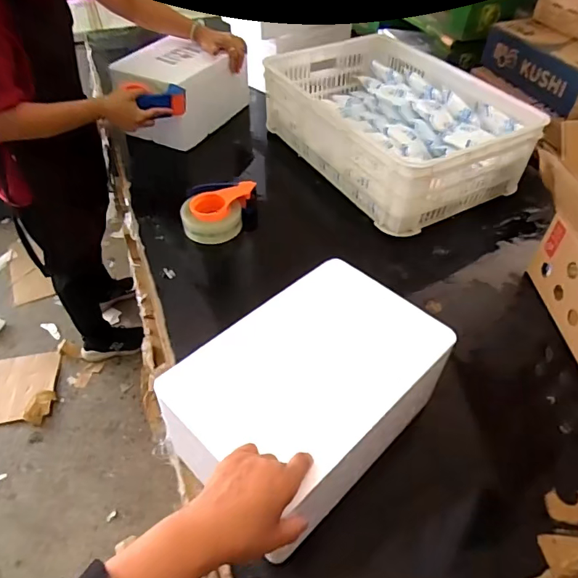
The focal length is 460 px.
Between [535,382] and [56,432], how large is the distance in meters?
1.42

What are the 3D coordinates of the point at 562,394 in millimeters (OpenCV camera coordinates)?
(472, 183, 802)

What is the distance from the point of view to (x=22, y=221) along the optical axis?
4.265 feet

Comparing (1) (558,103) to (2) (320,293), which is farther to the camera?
(1) (558,103)

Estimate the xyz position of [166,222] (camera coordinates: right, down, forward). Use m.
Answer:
(-0.274, -0.147, 1.033)

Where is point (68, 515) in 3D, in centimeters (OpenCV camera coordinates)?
(-64.9, 66.5, 136.3)

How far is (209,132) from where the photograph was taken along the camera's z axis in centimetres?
126.0

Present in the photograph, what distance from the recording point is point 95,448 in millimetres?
1482

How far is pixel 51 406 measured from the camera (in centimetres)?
158.5

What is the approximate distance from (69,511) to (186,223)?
3.240 ft

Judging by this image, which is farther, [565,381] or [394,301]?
[565,381]

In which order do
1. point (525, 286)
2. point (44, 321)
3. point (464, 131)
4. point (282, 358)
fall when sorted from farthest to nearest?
point (44, 321) > point (464, 131) > point (525, 286) > point (282, 358)

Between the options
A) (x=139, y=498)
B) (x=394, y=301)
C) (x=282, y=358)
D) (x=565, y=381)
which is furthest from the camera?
(x=139, y=498)

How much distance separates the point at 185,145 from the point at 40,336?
1.03 m

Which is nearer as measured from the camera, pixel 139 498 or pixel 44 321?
pixel 139 498

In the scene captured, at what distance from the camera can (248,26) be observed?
142.2 cm

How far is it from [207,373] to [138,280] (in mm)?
579

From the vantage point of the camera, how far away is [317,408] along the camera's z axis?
55.6 cm

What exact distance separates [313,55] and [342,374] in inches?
38.43

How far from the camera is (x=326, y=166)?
1.10m

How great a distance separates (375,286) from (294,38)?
38.14 inches

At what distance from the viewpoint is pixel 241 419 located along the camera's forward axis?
53.3 cm

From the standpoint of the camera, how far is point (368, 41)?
1.26m
